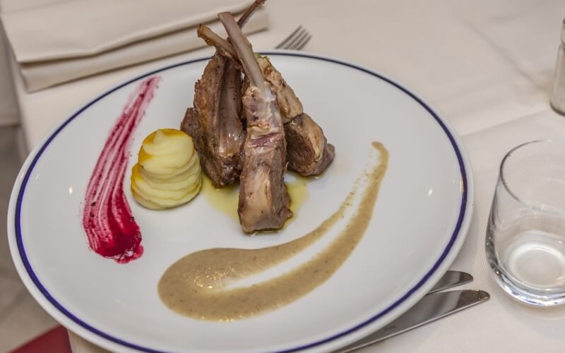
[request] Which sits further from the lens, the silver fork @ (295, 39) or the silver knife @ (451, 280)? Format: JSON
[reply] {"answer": "silver fork"}
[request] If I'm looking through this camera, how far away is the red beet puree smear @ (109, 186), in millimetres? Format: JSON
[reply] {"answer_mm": 616}
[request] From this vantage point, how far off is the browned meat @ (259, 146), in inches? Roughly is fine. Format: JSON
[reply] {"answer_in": 23}
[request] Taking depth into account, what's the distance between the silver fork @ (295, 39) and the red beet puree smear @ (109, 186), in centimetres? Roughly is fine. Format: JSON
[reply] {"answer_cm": 20}
